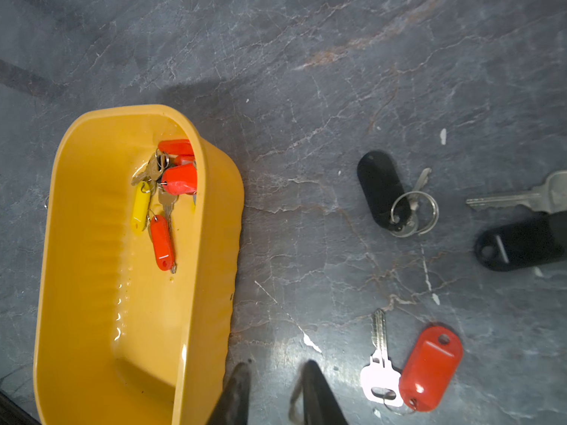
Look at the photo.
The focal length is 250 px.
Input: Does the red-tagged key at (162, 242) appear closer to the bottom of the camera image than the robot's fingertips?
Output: No
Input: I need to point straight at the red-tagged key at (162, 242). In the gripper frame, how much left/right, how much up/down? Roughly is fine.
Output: Left by 11 cm; down by 3 cm
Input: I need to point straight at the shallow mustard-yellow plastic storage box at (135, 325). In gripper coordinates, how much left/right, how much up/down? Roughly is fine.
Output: Left by 14 cm; down by 11 cm
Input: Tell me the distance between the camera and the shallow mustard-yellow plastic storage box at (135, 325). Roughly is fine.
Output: 25 cm
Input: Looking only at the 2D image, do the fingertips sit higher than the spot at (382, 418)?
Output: Yes
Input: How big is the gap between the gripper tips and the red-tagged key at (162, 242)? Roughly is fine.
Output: 17 cm
